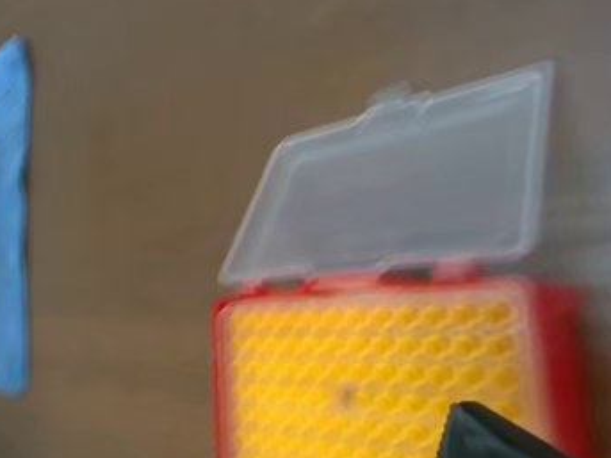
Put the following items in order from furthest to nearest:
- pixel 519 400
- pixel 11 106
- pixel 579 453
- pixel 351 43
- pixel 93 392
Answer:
pixel 11 106
pixel 93 392
pixel 351 43
pixel 579 453
pixel 519 400

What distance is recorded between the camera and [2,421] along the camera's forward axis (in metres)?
0.454

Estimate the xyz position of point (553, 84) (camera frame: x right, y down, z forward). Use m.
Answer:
(0.090, -0.053, 0.234)

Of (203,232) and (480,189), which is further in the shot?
(203,232)

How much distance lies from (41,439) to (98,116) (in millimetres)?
248

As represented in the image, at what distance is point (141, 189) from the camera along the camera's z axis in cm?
37.3

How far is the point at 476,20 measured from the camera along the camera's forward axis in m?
0.253

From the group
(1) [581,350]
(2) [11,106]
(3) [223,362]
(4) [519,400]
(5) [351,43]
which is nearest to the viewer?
(4) [519,400]

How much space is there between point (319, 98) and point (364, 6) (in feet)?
0.154

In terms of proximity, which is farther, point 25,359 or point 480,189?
point 25,359

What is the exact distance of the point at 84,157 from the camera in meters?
0.415

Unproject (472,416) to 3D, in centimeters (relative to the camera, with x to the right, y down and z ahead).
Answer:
(2.6, 2.9, 9.6)

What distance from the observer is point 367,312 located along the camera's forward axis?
0.673 ft

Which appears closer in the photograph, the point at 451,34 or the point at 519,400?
the point at 519,400

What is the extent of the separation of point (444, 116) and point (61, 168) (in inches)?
12.00

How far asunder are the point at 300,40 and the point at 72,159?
215mm

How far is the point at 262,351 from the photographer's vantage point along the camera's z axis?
230mm

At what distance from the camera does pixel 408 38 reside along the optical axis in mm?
270

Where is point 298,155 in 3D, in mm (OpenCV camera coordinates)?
(-5, -37, 298)

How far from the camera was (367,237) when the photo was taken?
10.74 inches

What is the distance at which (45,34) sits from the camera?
0.470 meters

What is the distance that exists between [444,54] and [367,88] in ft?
0.120

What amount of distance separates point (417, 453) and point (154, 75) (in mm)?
287
